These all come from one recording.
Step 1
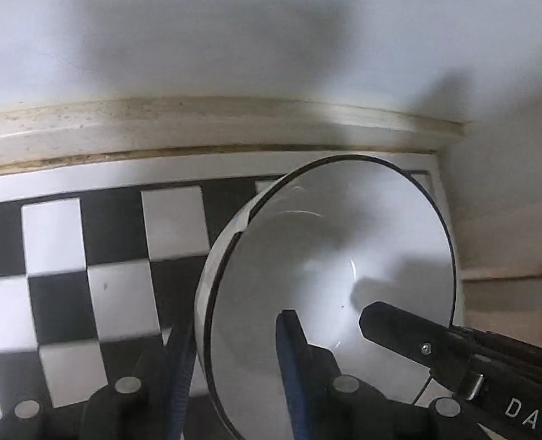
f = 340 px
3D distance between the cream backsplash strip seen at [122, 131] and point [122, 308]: 106 mm
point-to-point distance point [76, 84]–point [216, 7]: 74 mm
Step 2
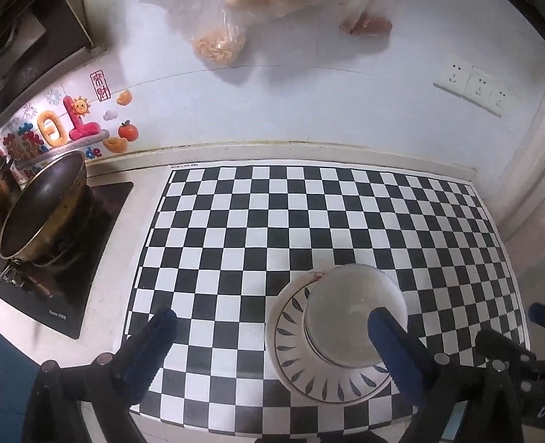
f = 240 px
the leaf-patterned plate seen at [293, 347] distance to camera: 275 mm
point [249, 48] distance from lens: 335 mm
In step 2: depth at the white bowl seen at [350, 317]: 216 mm
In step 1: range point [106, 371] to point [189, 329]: 121 mm
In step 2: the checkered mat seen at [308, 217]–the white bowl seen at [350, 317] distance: 244 mm
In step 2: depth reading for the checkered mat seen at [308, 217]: 437 mm
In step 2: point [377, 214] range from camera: 443 mm
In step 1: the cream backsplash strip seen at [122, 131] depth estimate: 176 mm
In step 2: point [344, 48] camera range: 323 mm
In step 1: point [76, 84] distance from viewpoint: 128 mm
